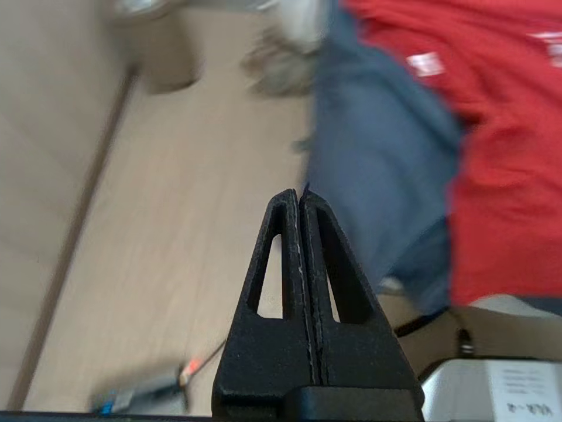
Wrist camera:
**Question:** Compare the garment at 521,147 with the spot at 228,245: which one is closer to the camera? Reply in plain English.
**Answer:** The garment at 521,147, by the look of it.

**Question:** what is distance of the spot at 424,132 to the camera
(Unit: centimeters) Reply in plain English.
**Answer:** It's about 41.0 cm away.

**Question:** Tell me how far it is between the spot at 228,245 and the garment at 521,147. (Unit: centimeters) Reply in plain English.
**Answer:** approx 80.9 cm

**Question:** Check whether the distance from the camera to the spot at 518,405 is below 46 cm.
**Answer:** No

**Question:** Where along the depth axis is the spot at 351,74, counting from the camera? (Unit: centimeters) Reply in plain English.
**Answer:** I'd say 44.1 cm.

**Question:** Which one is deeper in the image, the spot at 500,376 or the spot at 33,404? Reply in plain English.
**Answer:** the spot at 33,404

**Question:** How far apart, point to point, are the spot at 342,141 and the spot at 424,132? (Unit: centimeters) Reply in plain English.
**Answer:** Estimated: 8.7 cm.

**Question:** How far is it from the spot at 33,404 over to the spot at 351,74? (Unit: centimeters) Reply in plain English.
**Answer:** 110.2 cm or so.

